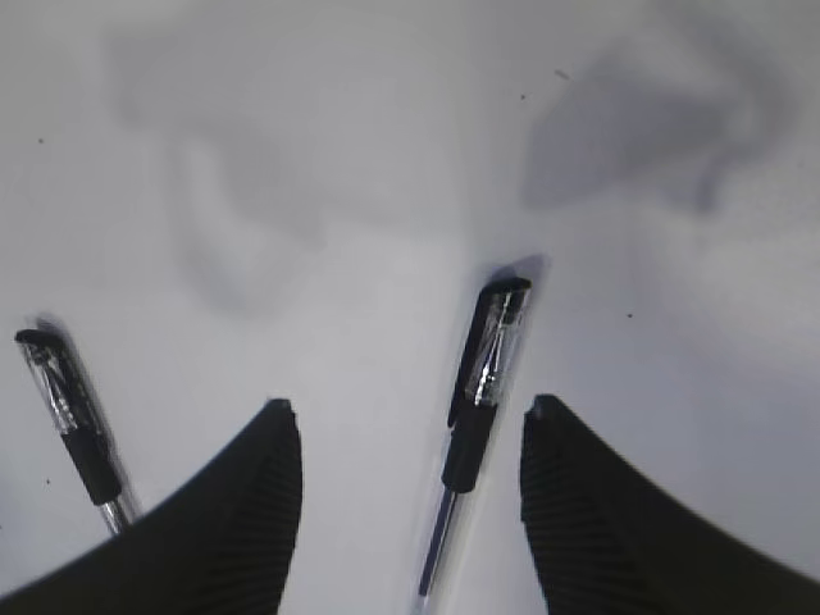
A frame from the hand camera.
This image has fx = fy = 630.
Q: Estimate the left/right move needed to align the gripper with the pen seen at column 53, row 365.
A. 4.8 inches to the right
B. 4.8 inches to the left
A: B. 4.8 inches to the left
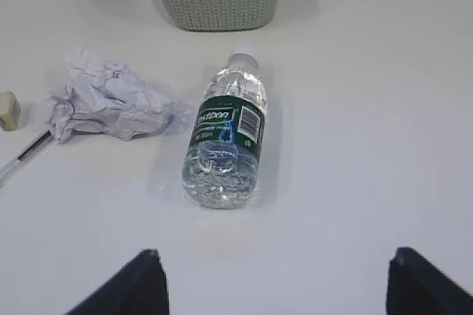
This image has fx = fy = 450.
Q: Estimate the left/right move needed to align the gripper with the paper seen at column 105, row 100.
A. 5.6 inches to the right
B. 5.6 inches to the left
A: B. 5.6 inches to the left
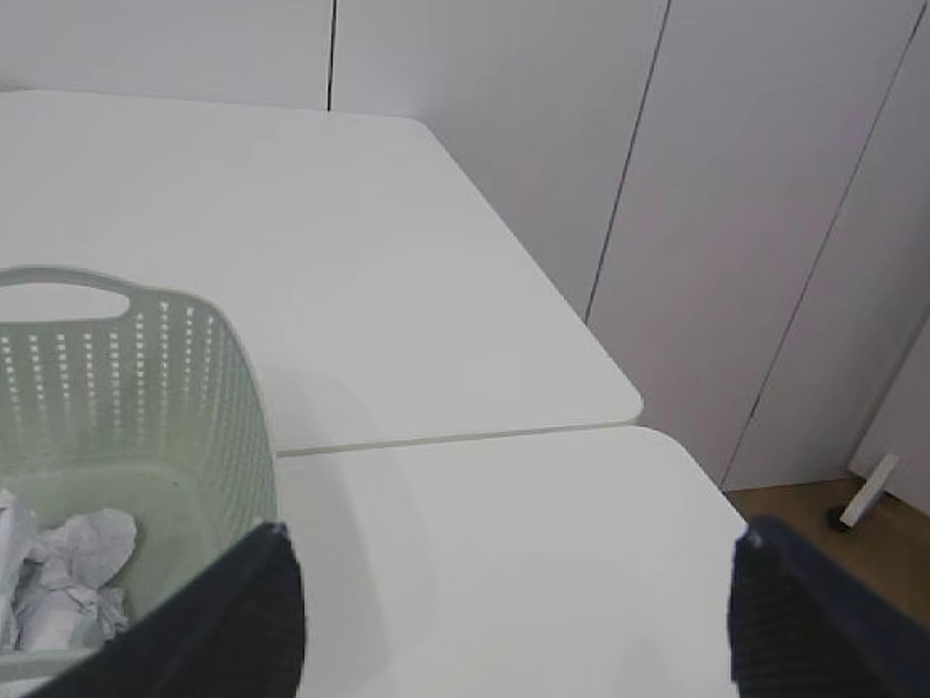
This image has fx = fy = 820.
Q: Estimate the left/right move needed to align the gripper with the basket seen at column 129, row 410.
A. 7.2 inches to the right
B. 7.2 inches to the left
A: B. 7.2 inches to the left
